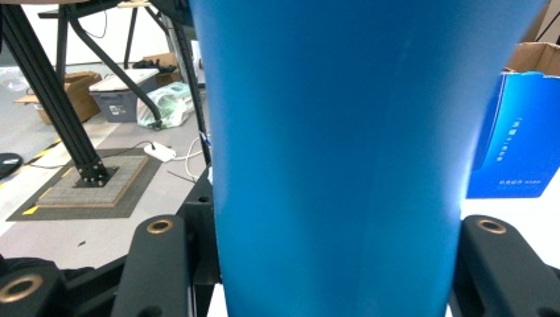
* **3D distance between the surface at 159,132 and the surface at 86,151:** 2 ft.
* **larger camera distance the surface at 98,82 or the surface at 159,132:** The surface at 98,82.
* **depth margin the surface at 550,213 over the surface at 234,243:** 1 ft.
* **depth order the surface at 86,151 vs the surface at 86,58 - farther:** The surface at 86,58.
* **Euclidean distance the surface at 98,82 to the surface at 169,134:** 3 ft.
* **range to the surface at 169,134:** 7 ft.
